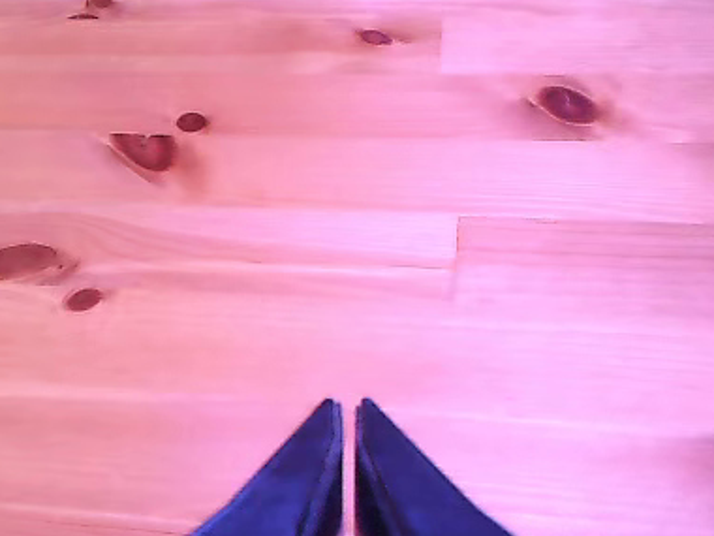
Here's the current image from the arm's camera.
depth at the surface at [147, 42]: 449 mm
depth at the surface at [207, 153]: 391 mm
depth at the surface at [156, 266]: 350 mm
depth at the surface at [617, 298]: 319 mm
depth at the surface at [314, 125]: 396 mm
